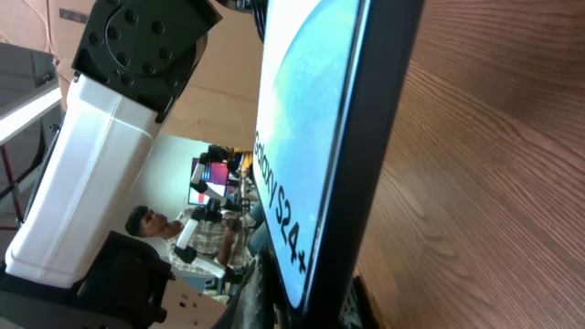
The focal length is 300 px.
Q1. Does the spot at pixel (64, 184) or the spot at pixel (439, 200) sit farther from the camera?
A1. The spot at pixel (439, 200).

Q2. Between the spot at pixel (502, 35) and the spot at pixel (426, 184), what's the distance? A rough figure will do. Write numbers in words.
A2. Twenty centimetres.

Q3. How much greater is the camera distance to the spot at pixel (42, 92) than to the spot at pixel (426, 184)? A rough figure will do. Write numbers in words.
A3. One hundred eighty-two centimetres.

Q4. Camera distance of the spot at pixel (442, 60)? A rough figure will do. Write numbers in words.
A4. Forty-two centimetres.

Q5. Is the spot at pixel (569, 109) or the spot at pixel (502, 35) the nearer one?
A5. The spot at pixel (569, 109).

